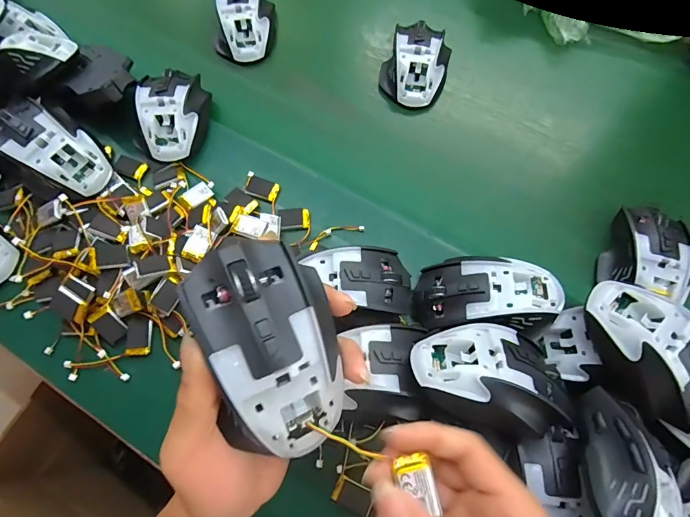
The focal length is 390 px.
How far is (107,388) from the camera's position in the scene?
1.168ft

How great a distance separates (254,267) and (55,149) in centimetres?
29.8

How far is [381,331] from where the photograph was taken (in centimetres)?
30.7

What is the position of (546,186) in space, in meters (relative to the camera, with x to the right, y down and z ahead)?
(0.224, -0.080, 0.432)

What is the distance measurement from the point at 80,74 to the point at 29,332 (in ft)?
0.89

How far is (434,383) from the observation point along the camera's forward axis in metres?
0.27

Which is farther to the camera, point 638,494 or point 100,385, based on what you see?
point 100,385

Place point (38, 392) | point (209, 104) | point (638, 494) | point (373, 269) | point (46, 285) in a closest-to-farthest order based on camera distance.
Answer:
point (638, 494) → point (373, 269) → point (46, 285) → point (209, 104) → point (38, 392)

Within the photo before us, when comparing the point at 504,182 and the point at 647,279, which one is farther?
the point at 504,182

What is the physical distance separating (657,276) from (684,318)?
75 millimetres

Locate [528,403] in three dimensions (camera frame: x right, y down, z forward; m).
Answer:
(0.124, 0.098, 0.263)

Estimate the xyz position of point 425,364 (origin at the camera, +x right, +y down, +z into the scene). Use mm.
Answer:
(57, 75, 278)

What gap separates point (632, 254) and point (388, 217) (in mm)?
223

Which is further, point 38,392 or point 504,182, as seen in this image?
point 38,392

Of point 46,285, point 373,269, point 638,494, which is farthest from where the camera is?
point 46,285

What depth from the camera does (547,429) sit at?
284mm

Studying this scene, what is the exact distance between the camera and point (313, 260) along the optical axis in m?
0.33

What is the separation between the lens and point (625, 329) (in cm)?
27.8

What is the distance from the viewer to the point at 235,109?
44.9 centimetres

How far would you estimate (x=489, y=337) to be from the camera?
0.28m

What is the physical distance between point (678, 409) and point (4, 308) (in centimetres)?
56.5

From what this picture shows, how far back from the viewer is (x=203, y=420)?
7.17 inches

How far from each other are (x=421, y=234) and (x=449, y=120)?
161 millimetres
